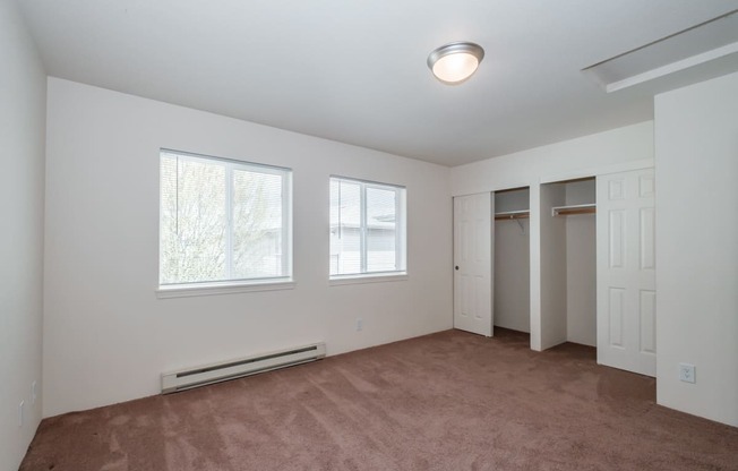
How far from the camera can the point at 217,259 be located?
326cm

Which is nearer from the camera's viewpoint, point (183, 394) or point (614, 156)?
point (183, 394)

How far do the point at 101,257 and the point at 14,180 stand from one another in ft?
3.28

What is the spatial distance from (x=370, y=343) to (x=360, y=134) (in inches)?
99.4

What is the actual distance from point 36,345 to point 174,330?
0.87m

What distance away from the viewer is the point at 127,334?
108 inches

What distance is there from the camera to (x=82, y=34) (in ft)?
6.59

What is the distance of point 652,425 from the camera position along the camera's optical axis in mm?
2422

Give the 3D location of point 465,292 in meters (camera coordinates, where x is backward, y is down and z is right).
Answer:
(-5.06, 0.85, 1.44)

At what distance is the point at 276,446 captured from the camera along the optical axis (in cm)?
216

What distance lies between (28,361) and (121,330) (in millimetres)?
634

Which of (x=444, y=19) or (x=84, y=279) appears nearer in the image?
(x=444, y=19)

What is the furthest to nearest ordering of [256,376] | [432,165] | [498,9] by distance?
[432,165], [256,376], [498,9]

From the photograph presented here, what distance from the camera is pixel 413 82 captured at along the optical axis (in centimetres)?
254

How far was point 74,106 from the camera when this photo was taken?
2.58 m

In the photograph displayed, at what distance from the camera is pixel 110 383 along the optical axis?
8.78 ft

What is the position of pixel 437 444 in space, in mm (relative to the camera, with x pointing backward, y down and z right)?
(-2189, 1348, 442)

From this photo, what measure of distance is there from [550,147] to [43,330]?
514 centimetres

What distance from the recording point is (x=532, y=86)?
8.54ft

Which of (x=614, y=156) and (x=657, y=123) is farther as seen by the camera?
(x=614, y=156)

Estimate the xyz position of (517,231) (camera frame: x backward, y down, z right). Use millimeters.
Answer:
(-5059, -59, 2220)

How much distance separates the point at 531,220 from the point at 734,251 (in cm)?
199

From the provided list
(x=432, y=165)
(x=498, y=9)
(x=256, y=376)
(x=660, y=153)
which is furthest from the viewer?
(x=432, y=165)
